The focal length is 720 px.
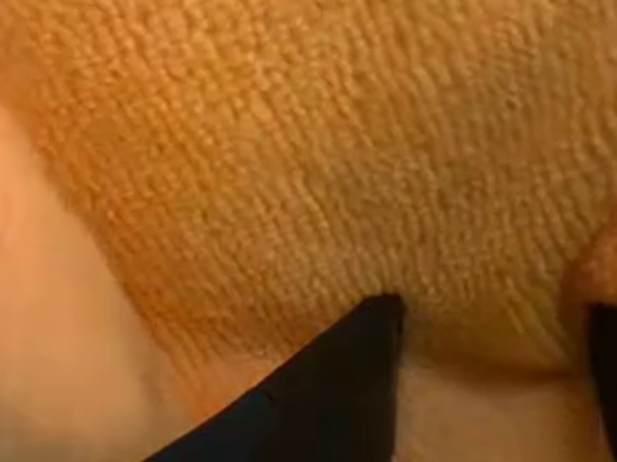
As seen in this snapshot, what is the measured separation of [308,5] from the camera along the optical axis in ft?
0.293

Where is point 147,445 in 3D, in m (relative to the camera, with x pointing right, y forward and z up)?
(-0.022, 0.106, -0.030)

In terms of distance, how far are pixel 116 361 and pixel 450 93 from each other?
5.8 cm

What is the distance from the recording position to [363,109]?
9.2 centimetres

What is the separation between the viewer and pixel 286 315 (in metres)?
0.105

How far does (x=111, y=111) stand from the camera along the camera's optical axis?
0.315 ft

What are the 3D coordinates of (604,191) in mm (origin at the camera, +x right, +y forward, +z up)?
(40, 93, 5)

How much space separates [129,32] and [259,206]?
1.06 inches

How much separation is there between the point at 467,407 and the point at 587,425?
0.019 metres

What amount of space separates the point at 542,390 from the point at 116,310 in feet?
0.206

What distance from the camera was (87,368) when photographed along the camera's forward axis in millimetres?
103

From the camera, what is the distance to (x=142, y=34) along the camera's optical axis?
0.091 meters

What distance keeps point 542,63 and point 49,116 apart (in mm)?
64

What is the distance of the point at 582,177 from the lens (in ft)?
0.303

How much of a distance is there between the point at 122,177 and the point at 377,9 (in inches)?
1.59

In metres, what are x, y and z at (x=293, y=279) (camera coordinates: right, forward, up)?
(-0.002, 0.102, -0.007)

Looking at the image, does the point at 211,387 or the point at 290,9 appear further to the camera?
the point at 211,387

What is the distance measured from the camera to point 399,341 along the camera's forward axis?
0.099 metres

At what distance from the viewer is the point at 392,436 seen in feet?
0.318
